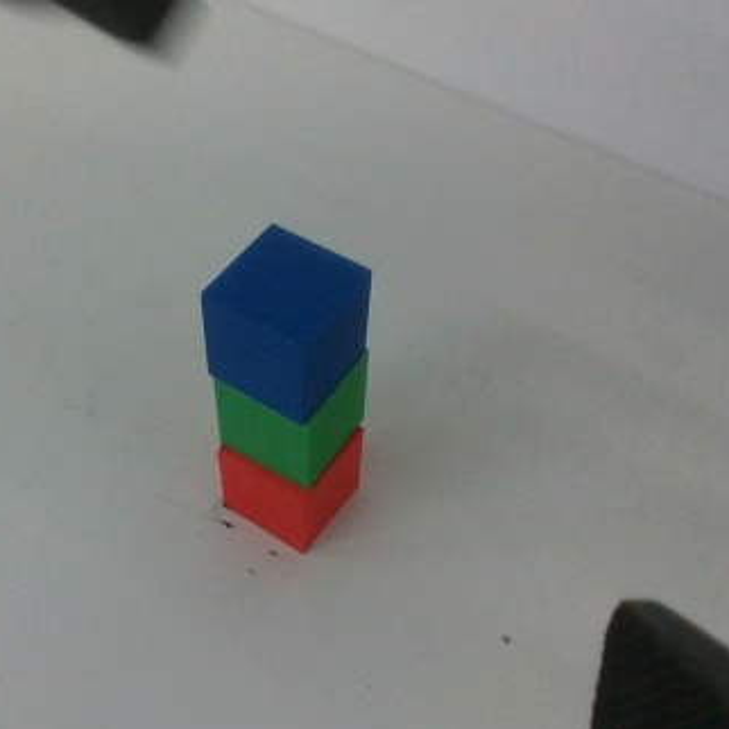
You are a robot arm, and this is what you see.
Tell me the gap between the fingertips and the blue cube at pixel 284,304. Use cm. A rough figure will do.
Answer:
About 28 centimeters
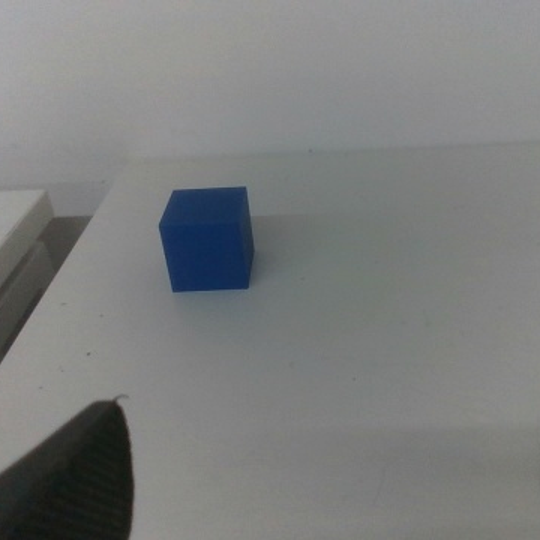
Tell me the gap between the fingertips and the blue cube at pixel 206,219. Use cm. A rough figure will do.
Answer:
About 30 centimeters
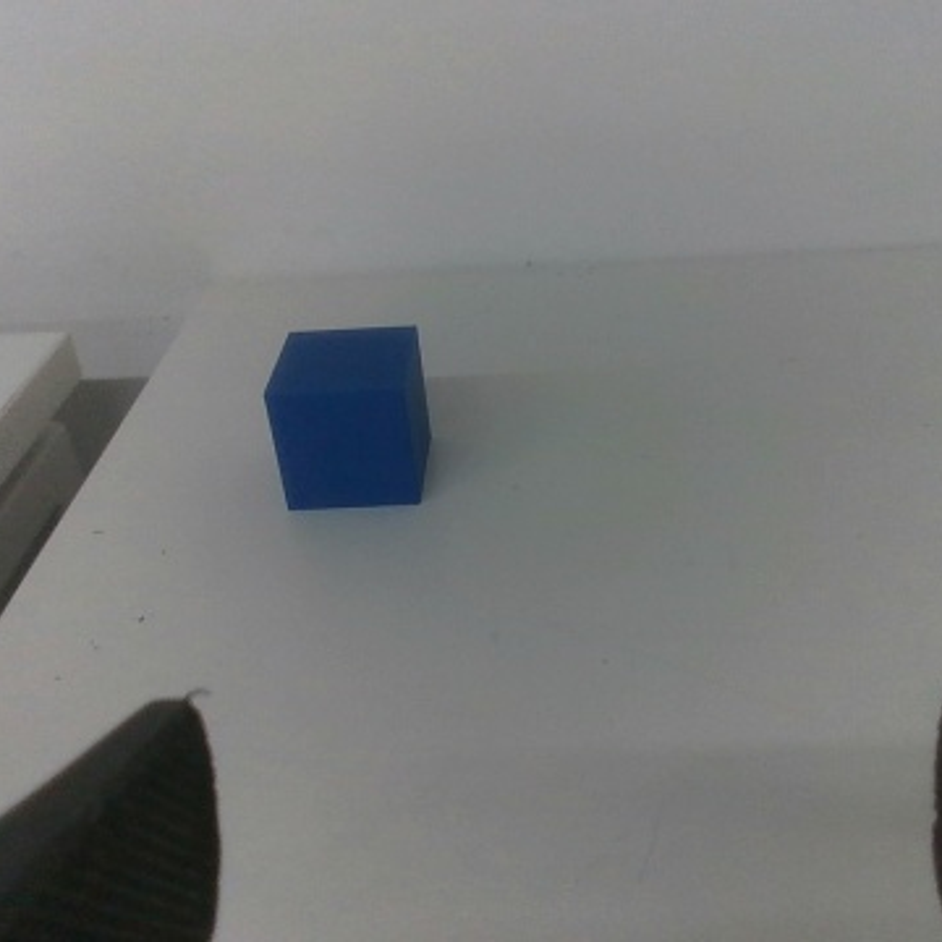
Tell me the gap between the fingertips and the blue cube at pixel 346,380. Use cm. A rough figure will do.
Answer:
About 31 centimeters
